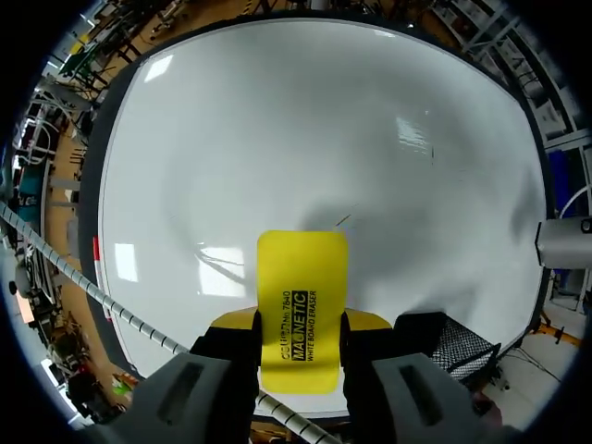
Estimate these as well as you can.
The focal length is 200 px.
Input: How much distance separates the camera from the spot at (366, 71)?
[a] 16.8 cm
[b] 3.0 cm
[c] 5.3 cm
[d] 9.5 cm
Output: [a] 16.8 cm
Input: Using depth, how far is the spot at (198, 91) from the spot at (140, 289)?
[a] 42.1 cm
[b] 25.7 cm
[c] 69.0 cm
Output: [b] 25.7 cm
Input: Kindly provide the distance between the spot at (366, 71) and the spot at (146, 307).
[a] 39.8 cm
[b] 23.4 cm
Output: [a] 39.8 cm
